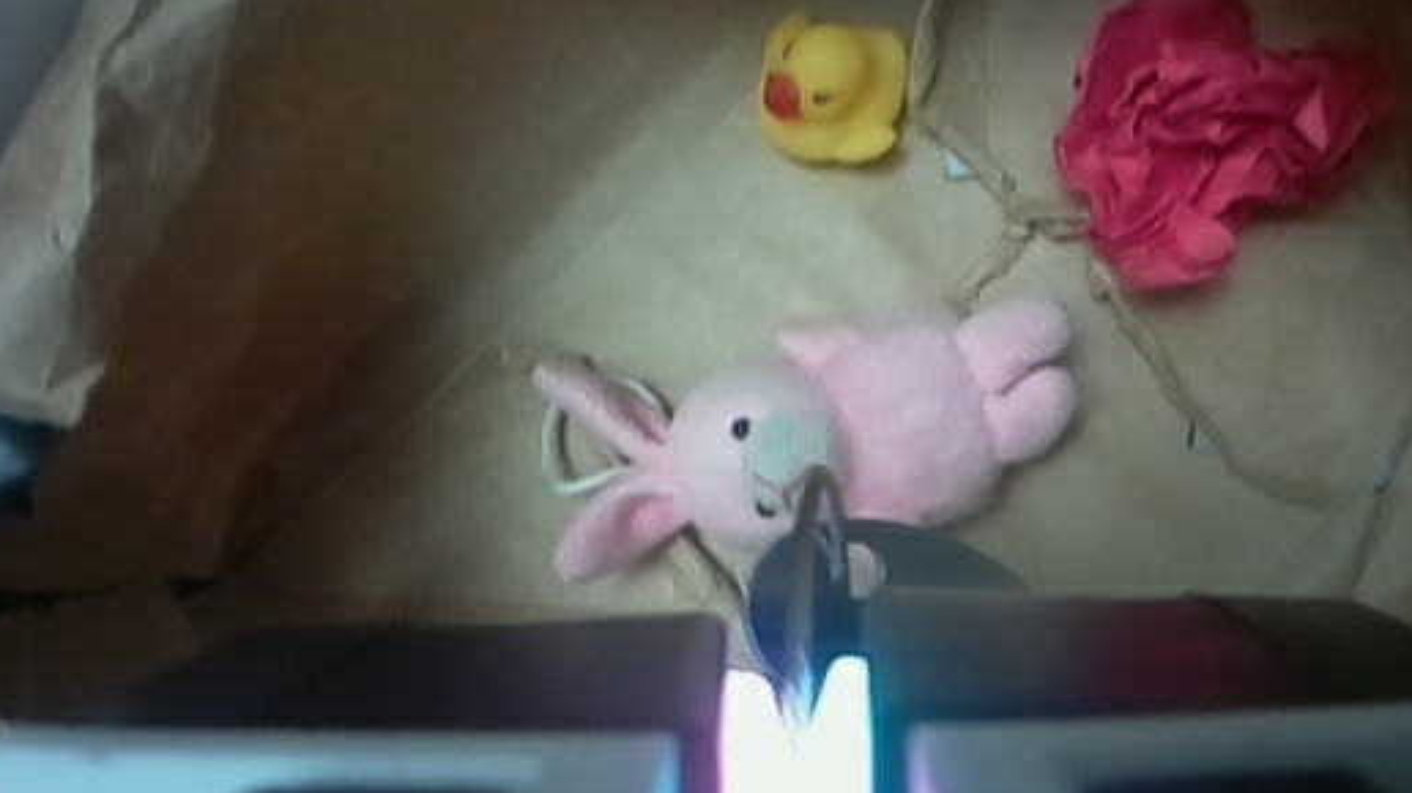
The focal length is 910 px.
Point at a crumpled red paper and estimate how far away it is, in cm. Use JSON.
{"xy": [1208, 143], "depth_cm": 16.4}
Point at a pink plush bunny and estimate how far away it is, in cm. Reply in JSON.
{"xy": [860, 436], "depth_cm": 16.8}
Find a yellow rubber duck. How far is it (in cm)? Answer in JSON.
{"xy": [833, 91], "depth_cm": 18.0}
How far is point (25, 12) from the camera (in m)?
0.117
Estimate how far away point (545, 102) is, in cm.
19.9
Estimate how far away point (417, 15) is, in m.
0.166
